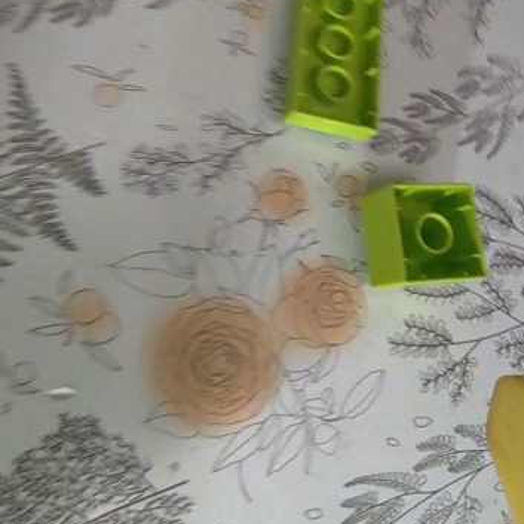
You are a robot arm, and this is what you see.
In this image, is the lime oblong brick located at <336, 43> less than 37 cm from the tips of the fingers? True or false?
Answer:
True
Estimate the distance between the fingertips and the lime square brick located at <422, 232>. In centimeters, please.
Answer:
12.0
